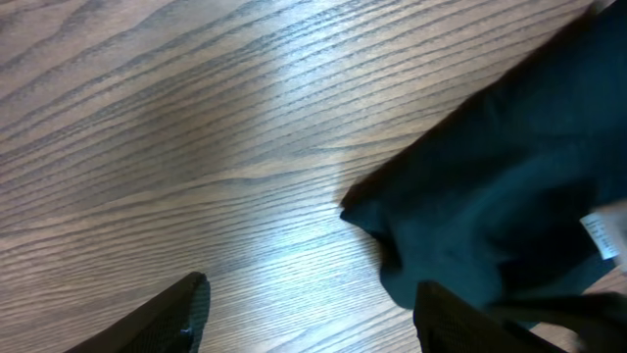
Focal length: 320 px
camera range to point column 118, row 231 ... 228 mm
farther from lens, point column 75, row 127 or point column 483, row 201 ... Point column 483, row 201
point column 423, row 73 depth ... 228 mm
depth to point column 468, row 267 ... 275 mm
